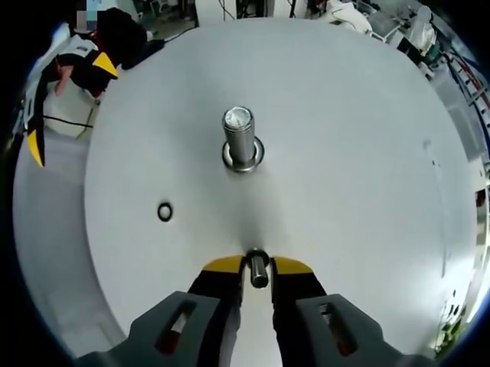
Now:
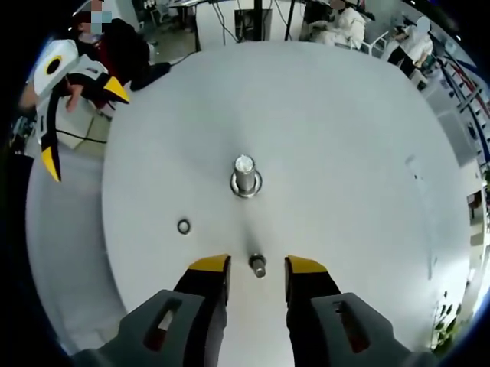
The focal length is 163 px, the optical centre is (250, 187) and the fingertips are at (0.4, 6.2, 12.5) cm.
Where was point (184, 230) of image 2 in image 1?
[166, 216]
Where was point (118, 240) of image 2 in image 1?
[98, 230]
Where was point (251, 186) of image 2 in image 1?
[250, 158]
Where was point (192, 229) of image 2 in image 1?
[174, 215]
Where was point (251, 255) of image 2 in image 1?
[249, 249]
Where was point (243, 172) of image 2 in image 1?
[237, 128]
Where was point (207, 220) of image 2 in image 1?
[194, 204]
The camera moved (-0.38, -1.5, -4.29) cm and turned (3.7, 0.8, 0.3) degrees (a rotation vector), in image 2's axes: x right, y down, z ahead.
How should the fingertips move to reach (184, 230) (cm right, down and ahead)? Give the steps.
Same point in image 1: (166, 216)
Lens distortion: too large to triangulate
Depth by eye ~ 18.4 cm
Right of the camera ~ -8.1 cm
Down from the camera ~ 5.3 cm
From the fingertips = (right, down, depth) - fingertips = (-8.1, 5.3, 18.4) - (0.4, 6.2, 12.5) = (-8.5, -0.9, 5.9) cm
Between the fingers? no
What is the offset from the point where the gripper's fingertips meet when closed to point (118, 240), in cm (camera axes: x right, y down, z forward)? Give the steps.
Same point in image 1: (98, 230)
Lens distortion: too large to triangulate
Depth by eye ~ 17.6 cm
Right of the camera ~ -20.0 cm
Down from the camera ~ 8.0 cm
From the fingertips = (right, down, depth) - fingertips = (-20.0, 8.0, 17.6) - (0.4, 6.2, 12.5) = (-20.4, 1.8, 5.1) cm
Between the fingers? no
